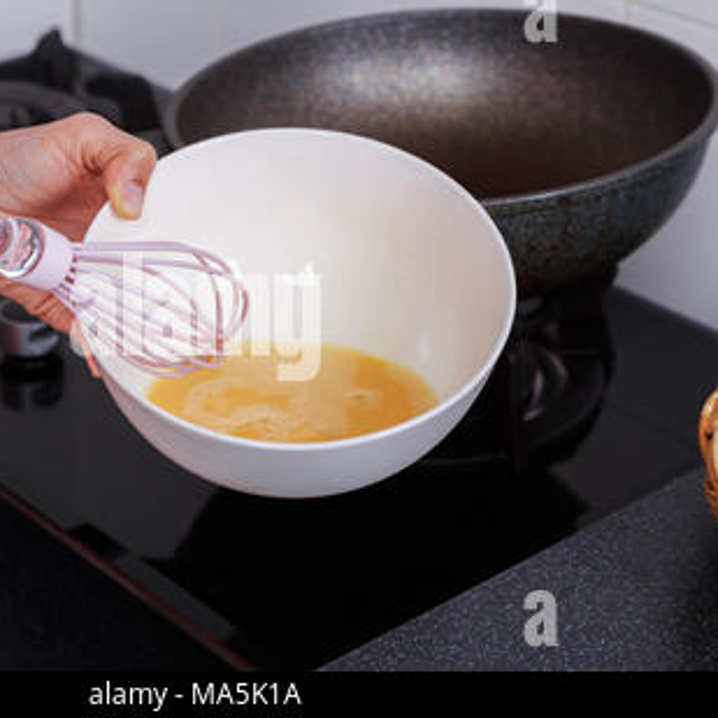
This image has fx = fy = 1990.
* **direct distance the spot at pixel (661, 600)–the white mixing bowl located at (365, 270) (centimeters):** 23.1
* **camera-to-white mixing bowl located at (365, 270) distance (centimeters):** 97.9
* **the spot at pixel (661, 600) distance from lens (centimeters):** 83.9
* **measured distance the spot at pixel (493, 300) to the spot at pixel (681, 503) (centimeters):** 12.4
